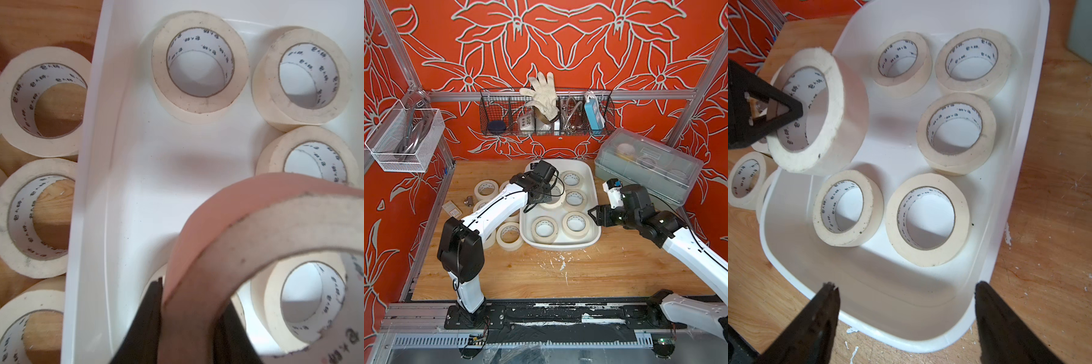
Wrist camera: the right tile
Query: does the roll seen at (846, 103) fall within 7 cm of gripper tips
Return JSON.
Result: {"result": false}
